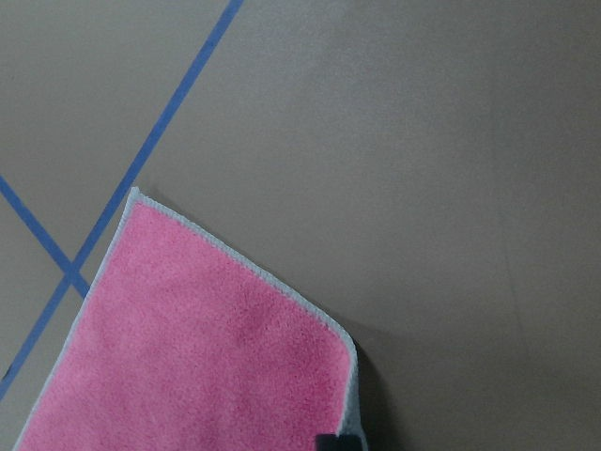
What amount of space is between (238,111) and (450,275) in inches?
6.13

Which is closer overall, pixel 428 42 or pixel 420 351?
pixel 420 351

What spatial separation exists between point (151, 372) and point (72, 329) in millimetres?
80

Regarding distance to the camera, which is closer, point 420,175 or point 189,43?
point 420,175

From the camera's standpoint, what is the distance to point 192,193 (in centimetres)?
26.9

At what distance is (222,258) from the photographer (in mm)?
248

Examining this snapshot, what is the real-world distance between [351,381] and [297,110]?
0.482ft

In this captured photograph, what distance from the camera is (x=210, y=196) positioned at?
0.860 feet

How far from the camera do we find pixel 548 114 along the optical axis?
0.189 metres

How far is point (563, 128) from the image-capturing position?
0.185m

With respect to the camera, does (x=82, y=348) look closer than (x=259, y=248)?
No

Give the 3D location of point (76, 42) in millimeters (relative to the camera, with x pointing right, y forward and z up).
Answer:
(-179, 346, 145)

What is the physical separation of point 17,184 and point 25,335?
0.402 feet

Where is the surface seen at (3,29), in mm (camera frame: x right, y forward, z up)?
(-275, 398, 180)

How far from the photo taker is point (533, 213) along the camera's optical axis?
0.185m

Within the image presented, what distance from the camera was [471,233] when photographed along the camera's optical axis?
0.195 metres

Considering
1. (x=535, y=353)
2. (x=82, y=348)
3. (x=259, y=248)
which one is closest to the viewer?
(x=535, y=353)

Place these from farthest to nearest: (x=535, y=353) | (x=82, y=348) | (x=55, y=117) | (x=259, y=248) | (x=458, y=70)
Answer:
1. (x=55, y=117)
2. (x=82, y=348)
3. (x=259, y=248)
4. (x=458, y=70)
5. (x=535, y=353)

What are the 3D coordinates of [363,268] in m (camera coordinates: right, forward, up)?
(0.031, 0.214, -0.022)

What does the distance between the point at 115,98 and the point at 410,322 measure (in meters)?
0.257

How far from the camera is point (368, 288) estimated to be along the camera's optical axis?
0.211 metres

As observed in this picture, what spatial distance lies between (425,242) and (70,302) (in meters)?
0.244

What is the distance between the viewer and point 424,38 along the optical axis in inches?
8.63
